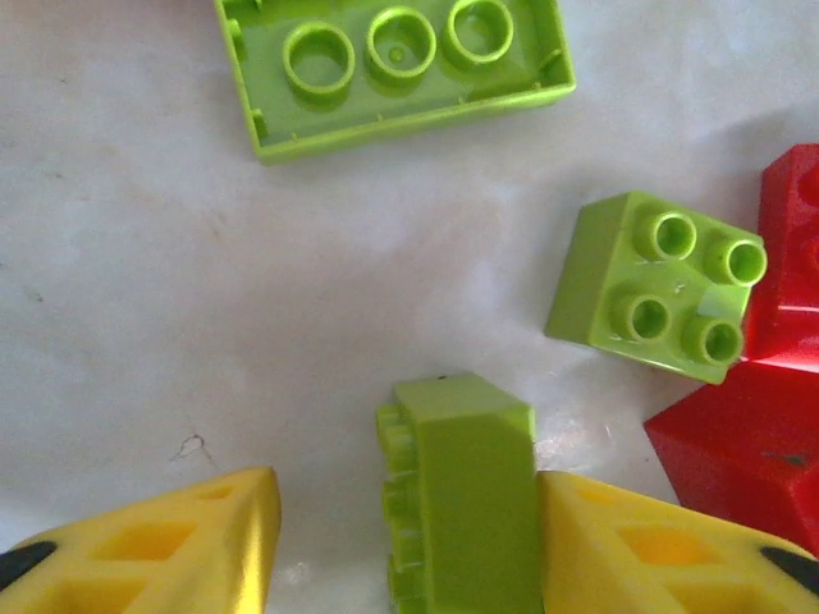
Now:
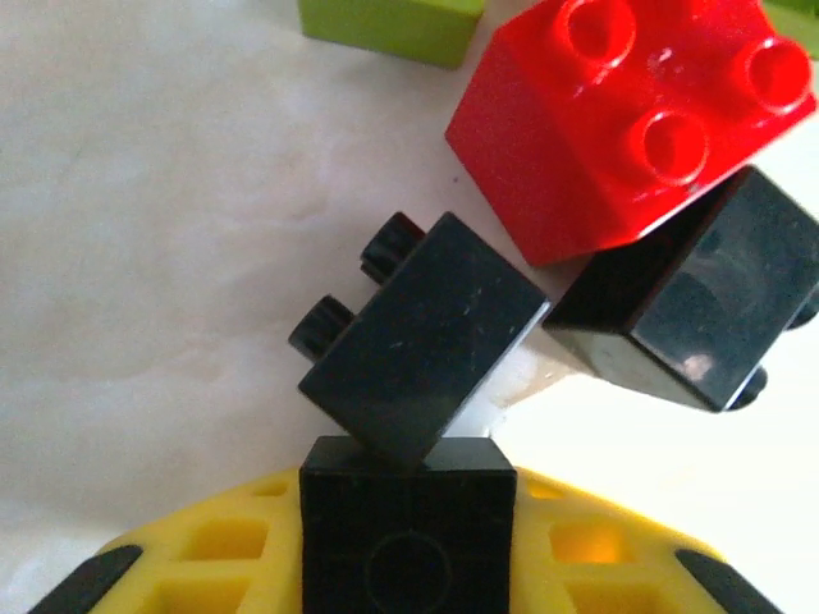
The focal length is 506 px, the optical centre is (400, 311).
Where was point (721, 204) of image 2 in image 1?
out of view
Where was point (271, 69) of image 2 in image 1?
[518, 366]
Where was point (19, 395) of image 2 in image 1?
out of view
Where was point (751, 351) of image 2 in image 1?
out of view
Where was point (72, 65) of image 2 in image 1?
[357, 355]
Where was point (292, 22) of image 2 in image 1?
[538, 326]
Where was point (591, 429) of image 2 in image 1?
out of view
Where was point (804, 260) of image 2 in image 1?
out of view
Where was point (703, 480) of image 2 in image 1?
out of view
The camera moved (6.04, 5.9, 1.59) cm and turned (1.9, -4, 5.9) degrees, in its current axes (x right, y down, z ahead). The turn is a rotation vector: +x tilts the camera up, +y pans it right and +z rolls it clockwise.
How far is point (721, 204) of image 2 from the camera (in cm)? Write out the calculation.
Match in image 1: out of view, so can't triangulate
Depth by eye ≈ 7.1 cm
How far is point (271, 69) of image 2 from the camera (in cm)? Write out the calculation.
Match in image 1: (518, 366)
Lens distortion: small
With the camera's turn undone = (518, 366) rotated by (-1.9, 4, -5.9) degrees = (562, 370)
Disparity in y = 370 - 69 = 301 px
Pixels from centre = 370 - 311 = 59 px
Depth = (focal length * move down - pixels from centre * move ahead) / disparity = (506 * 5.9 - 59 * 1.59) / 301 = (2985.4 - 93.81) / 301 = 2891.59 / 301 = 9.6 cm
